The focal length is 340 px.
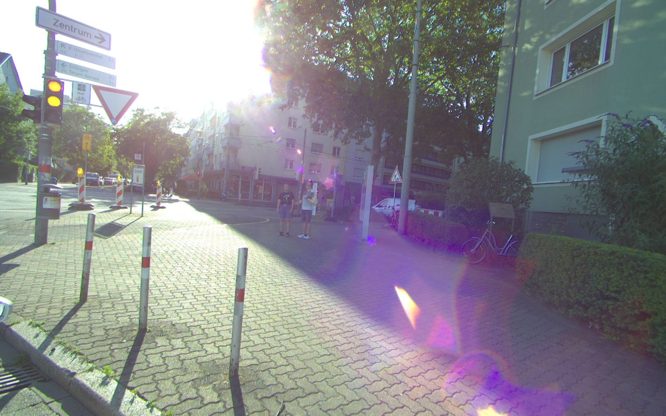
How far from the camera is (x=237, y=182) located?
46.8m

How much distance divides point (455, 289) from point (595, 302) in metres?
2.10

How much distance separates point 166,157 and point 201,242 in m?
37.0

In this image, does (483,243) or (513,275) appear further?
(483,243)

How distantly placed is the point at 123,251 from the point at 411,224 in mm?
9559

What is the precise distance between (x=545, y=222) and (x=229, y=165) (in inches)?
1463

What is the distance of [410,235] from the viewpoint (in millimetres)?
13565

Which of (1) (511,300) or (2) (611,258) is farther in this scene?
(1) (511,300)

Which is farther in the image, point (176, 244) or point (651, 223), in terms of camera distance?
point (176, 244)

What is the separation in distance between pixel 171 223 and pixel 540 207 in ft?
39.8

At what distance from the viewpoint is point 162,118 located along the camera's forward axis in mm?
40715

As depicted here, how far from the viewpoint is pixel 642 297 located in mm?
3554

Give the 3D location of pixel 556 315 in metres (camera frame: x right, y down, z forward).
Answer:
(3.19, 1.36, 4.91)

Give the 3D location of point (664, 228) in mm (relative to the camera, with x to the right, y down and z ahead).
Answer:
(4466, 148, 4628)

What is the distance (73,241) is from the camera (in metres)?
7.33

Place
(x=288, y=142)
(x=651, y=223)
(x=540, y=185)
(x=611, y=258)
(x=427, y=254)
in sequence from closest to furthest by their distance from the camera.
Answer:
(x=611, y=258) < (x=651, y=223) < (x=427, y=254) < (x=540, y=185) < (x=288, y=142)

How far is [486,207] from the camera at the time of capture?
9546mm

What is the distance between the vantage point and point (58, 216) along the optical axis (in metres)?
6.63

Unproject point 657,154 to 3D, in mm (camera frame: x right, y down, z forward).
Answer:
(4332, -814, 4596)

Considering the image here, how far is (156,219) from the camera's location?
12227mm

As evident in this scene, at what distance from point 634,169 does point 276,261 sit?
19.7 ft

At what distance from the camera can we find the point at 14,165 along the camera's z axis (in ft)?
110

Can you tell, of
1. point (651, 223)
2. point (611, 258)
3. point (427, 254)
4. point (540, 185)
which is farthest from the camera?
point (540, 185)
